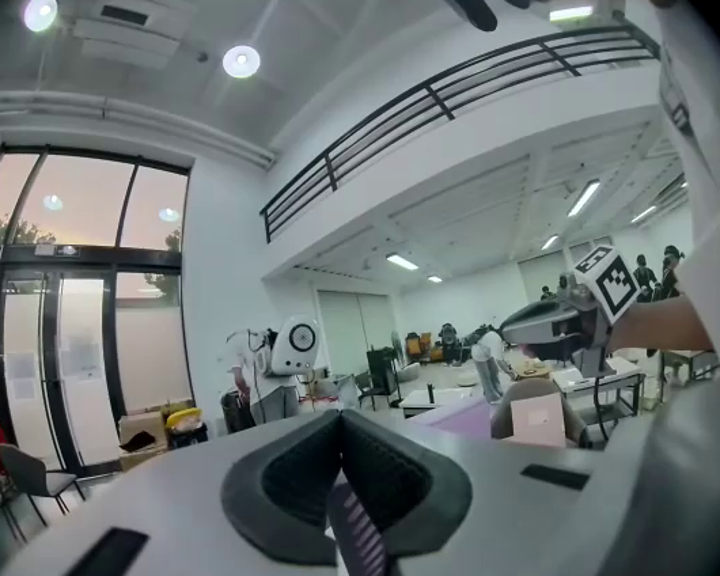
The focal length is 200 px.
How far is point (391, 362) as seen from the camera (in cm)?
423.4

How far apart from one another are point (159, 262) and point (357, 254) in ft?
10.276

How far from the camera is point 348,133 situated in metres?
2.510

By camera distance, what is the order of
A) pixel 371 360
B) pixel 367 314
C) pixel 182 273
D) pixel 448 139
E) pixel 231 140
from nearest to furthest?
1. pixel 448 139
2. pixel 182 273
3. pixel 231 140
4. pixel 371 360
5. pixel 367 314

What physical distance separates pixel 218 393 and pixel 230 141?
411.2 centimetres

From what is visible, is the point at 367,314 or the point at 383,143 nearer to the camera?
the point at 383,143

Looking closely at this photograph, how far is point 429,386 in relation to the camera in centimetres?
162.6

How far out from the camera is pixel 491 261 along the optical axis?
5.222 meters

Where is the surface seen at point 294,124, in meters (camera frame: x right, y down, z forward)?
(-1.122, -3.060, 3.161)

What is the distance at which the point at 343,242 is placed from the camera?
10.218ft

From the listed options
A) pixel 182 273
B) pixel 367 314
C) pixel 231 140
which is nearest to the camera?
pixel 182 273

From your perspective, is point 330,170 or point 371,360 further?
point 371,360

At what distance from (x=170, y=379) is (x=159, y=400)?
29.8 centimetres

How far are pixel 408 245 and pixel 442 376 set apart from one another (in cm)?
343.9

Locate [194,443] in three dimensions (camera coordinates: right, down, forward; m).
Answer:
(-1.638, 1.553, 1.319)

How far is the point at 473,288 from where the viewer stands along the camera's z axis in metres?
5.609

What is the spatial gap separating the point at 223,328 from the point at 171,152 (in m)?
3.059

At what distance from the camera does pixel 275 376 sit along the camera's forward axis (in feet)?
4.161

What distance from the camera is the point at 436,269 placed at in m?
5.295

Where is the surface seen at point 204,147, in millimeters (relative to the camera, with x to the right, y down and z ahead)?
(-2665, -2612, 2696)

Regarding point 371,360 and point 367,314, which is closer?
point 371,360

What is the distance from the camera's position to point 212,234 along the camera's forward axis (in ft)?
8.679

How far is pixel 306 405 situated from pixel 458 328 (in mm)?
4943
